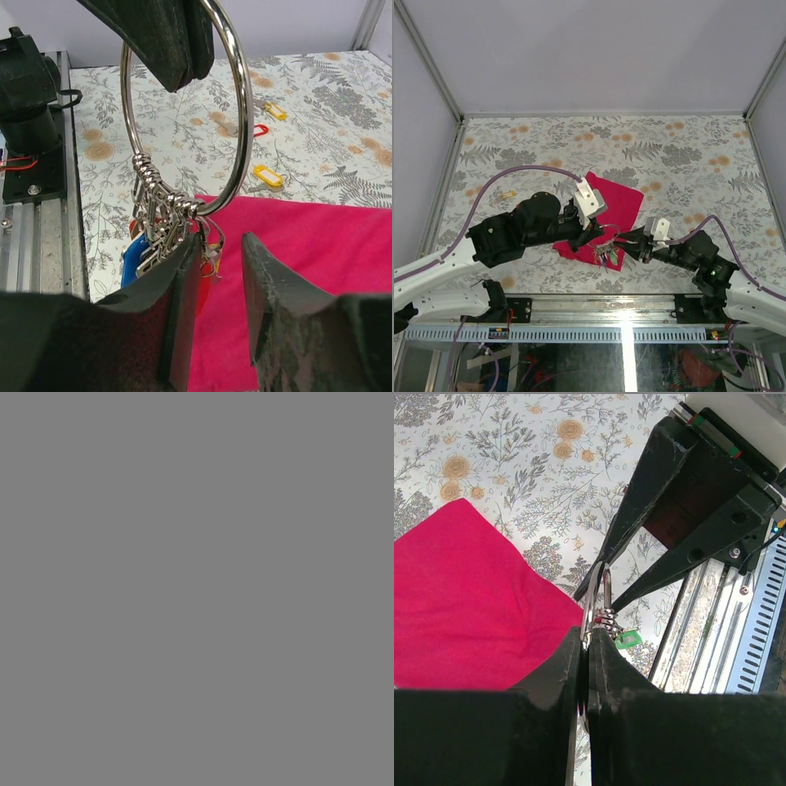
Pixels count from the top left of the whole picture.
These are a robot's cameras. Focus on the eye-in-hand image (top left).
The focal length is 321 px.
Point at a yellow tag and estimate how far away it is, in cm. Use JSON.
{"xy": [265, 174], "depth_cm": 45.6}
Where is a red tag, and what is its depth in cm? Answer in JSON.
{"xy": [261, 132], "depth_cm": 52.5}
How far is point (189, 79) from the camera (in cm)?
11.4
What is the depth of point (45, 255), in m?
0.344
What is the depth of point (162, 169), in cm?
44.7
